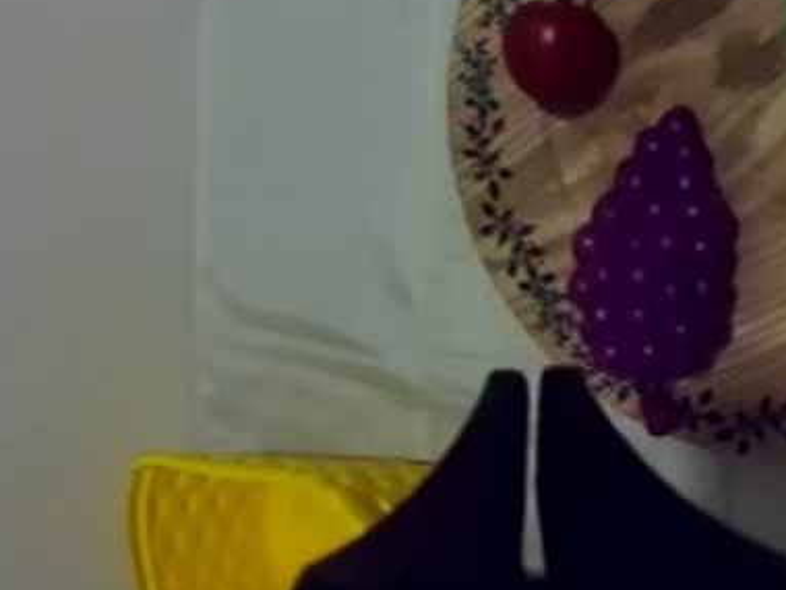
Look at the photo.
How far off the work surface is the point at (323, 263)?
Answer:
0.0 inches
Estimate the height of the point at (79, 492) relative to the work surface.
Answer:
4.2 inches
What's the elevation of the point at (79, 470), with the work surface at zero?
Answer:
4.1 inches
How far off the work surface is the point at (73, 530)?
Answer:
4.5 inches
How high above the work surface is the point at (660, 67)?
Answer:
0.0 inches
